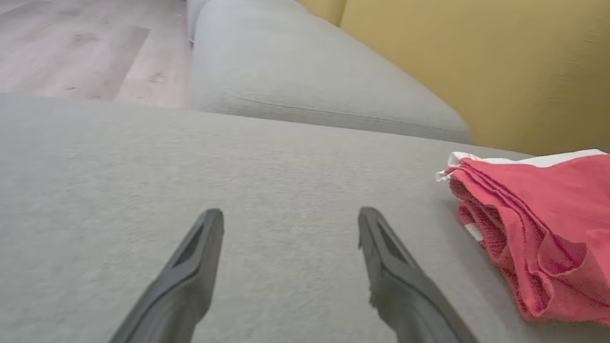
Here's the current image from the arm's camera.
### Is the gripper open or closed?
The gripper is open.

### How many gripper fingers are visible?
Two fingers.

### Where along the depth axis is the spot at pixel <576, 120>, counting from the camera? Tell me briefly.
Close to 0.681 m.

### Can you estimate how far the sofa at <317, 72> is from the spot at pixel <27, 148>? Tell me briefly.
0.520 m or so.

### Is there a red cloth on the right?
Yes, a folded red cloth is on the right.

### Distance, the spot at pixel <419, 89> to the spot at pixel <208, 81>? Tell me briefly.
About 0.464 m apart.

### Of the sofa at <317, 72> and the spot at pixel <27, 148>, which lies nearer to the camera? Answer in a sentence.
The spot at pixel <27, 148> is nearer.

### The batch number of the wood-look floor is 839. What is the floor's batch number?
839

